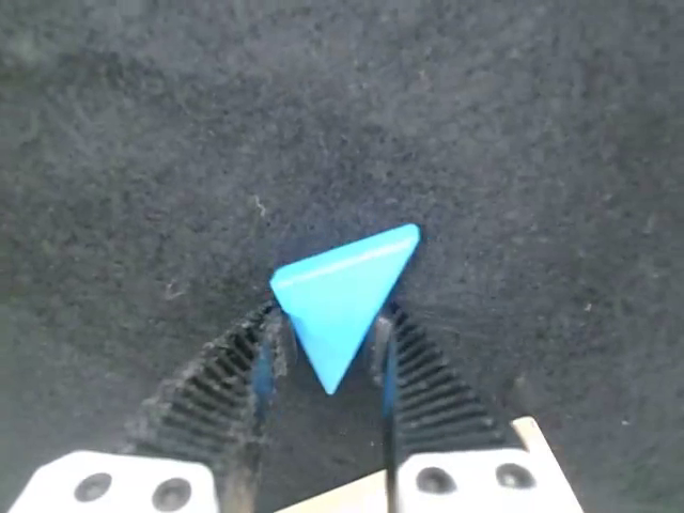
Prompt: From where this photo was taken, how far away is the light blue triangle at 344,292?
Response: 114 mm

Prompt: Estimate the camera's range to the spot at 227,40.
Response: 101 mm

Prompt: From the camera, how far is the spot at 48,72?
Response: 104 mm

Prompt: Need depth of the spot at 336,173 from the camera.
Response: 114 mm

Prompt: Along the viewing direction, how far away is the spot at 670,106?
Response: 108 mm

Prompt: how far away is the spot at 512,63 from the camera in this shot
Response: 104 mm

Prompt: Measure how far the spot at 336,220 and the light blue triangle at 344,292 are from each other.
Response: 18 mm

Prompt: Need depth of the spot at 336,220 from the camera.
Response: 118 mm

